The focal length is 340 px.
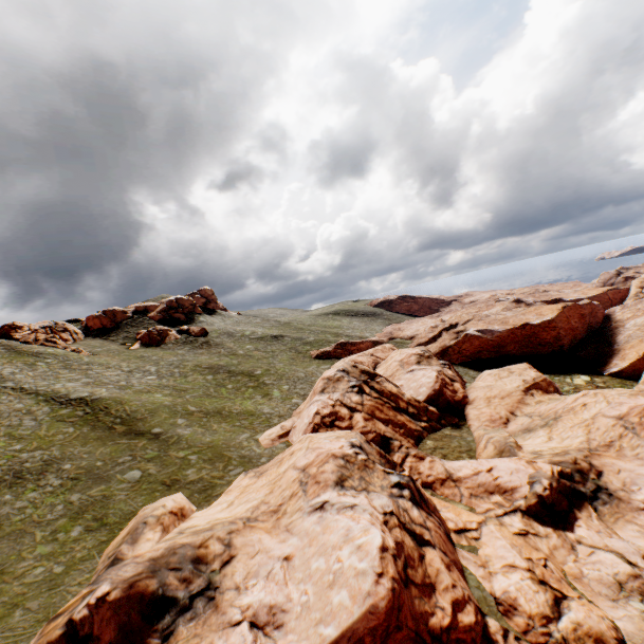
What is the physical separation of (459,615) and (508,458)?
54.3 ft

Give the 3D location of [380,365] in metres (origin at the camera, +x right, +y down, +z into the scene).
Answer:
(9.43, 7.14, 54.74)

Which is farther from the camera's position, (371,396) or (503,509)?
(371,396)

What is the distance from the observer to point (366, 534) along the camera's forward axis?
15.4 metres

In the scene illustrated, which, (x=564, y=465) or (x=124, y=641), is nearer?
(x=124, y=641)

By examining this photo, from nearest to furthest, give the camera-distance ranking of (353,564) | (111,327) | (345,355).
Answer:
(353,564)
(345,355)
(111,327)

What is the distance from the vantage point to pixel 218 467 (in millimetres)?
29024

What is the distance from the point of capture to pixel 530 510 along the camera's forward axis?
944 inches

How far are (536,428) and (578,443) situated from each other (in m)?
4.83

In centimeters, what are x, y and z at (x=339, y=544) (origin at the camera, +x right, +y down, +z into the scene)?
(83, 1024, 1563)

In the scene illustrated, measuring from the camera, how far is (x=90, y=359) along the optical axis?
51.8 metres

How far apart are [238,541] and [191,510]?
23.0 ft

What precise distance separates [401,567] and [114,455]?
25.8 metres

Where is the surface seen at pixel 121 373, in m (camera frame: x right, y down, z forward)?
(-28.65, 7.50, 48.67)

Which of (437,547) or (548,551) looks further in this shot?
(548,551)

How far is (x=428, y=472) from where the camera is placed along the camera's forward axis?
94.1 feet

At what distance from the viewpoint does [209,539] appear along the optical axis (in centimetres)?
1841

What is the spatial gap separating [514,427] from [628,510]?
13.0 metres

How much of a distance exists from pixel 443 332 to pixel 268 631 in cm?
6448

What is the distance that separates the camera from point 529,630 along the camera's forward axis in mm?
16645

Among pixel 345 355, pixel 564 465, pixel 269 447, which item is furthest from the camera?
pixel 345 355

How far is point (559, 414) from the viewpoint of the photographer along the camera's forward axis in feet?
112

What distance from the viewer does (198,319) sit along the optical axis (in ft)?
250
